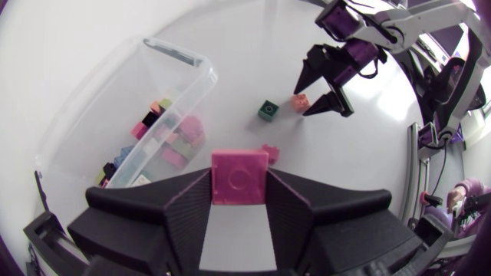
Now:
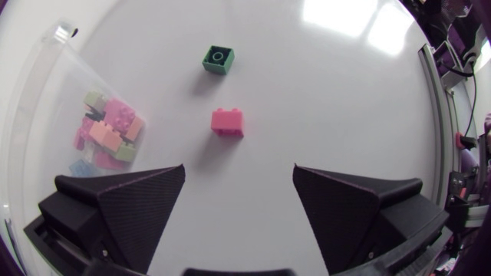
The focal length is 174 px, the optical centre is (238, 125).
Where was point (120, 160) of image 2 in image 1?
[185, 159]
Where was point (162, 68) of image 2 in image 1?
[225, 101]
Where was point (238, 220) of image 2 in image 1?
[260, 217]
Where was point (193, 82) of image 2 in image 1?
[248, 120]
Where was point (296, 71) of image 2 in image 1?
[315, 131]
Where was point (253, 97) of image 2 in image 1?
[285, 142]
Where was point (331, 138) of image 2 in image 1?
[327, 178]
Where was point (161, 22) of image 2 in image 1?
[225, 60]
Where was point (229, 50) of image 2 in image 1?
[277, 107]
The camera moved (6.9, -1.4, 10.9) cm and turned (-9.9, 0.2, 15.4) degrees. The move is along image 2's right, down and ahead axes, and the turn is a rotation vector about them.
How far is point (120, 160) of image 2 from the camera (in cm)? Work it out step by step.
In image 1: (185, 159)
Lens distortion: too large to triangulate
Depth by eye ≈ 17.8 cm
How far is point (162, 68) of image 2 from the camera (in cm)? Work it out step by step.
In image 1: (225, 101)
Lens distortion: too large to triangulate
Depth by eye ≈ 24.2 cm
